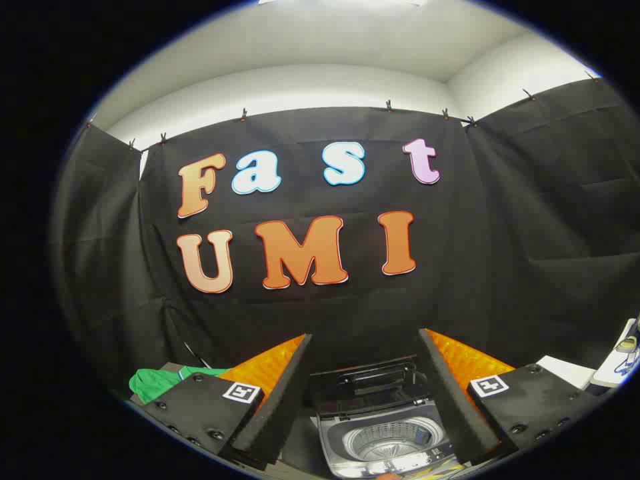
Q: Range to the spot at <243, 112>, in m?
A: 0.956
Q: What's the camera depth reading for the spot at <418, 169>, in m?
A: 0.970
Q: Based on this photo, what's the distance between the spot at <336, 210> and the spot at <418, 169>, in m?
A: 0.506
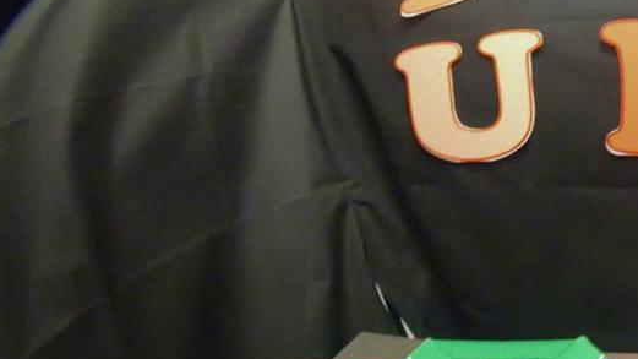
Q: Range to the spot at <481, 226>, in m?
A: 0.816
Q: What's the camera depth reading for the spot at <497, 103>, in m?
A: 0.739
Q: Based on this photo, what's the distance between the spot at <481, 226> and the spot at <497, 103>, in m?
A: 0.316
